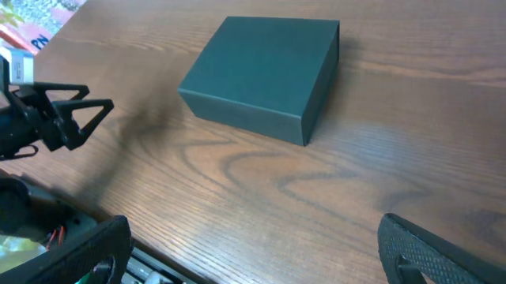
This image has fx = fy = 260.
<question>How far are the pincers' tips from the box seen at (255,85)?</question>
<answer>About 11.2 inches</answer>
